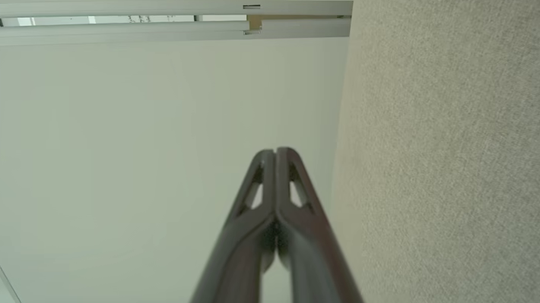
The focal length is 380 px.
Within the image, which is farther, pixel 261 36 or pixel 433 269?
pixel 261 36

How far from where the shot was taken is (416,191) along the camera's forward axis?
287 millimetres

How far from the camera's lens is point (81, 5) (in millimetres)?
629

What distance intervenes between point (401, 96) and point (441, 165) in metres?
0.072

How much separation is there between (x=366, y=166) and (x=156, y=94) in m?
0.497

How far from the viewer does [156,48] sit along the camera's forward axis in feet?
2.266

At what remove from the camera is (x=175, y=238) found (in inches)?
37.16

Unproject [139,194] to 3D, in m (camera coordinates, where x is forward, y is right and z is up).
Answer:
(0.859, -0.297, -0.099)

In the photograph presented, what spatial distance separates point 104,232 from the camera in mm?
910

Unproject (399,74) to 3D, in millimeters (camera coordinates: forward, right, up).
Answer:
(303, 105, 63)

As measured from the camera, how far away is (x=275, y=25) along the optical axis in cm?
69.3

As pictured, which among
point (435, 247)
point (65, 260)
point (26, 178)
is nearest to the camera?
point (435, 247)

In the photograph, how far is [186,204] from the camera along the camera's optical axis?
2.934ft

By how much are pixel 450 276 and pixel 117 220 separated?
0.803 meters

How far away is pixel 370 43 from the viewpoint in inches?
14.40

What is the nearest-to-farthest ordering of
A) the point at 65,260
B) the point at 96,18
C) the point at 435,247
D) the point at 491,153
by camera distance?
the point at 491,153 → the point at 435,247 → the point at 96,18 → the point at 65,260

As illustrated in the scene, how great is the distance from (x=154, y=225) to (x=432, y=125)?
0.786 m

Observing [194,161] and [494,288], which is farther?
[194,161]

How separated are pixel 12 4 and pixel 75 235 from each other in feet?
1.779

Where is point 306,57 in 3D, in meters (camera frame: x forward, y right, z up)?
(0.731, 0.073, 0.185)

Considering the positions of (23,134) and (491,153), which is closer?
(491,153)

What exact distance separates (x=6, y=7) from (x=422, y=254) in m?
0.733

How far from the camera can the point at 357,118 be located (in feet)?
1.378
